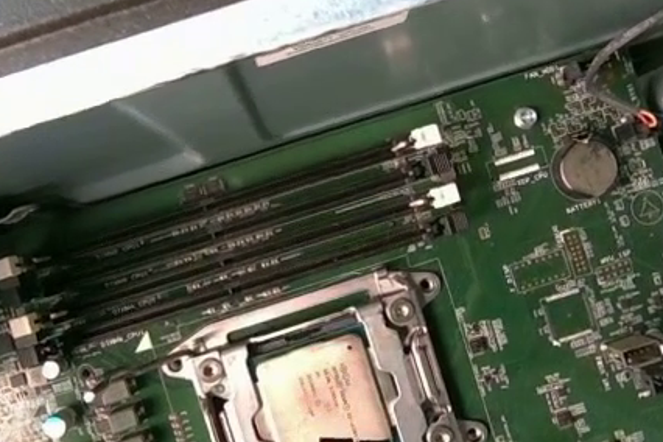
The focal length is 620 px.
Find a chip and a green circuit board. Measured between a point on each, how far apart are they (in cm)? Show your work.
Chip: at (318, 388), depth ≈ 21.1 cm
Green circuit board: at (570, 318), depth ≈ 22.0 cm
Offset in the image plane ≈ 9.3 cm
Depth offset = 22.0 - 21.1 = 0.9 cm
Total distance = sqrt(offset in the image plane^2 + depth offset^2) = sqrt(9.3^2 + 0.9^2) = 9.3 cm
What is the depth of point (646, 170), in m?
0.221
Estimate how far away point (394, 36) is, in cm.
13.0
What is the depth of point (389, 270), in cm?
22.0
